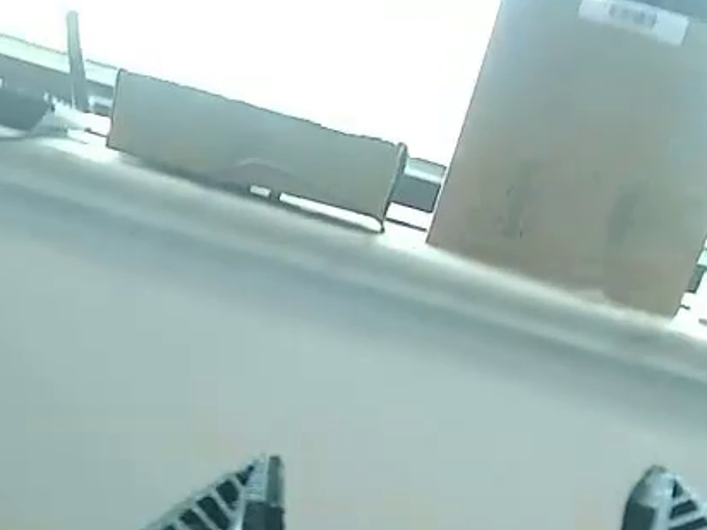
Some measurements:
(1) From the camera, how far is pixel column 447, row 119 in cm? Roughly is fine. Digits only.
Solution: 73
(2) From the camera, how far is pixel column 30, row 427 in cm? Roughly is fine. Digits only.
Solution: 52
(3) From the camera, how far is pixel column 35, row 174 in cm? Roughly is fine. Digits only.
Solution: 49
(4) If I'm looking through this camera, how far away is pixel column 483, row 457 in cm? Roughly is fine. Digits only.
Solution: 51
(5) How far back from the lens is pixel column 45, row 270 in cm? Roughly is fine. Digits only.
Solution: 50
